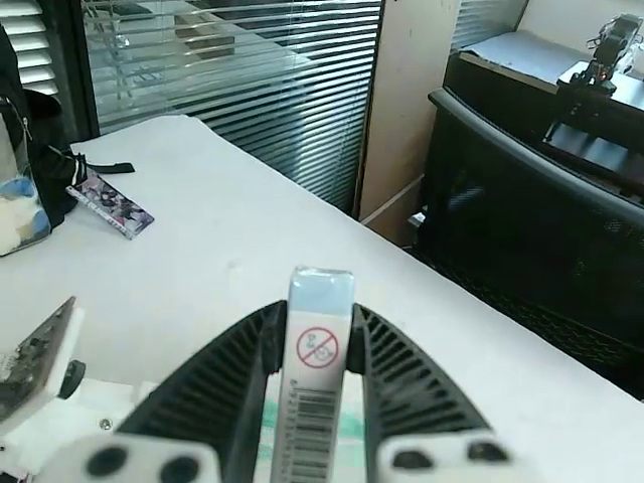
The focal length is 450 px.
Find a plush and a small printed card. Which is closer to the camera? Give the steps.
Plush: pixel (22, 202), depth ≈ 49.6 cm
Small printed card: pixel (111, 204), depth ≈ 58.2 cm
Depths: 49.6 < 58.2
Closer: plush
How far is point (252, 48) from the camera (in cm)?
93.3
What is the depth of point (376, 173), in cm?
134.1
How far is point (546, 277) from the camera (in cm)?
67.2
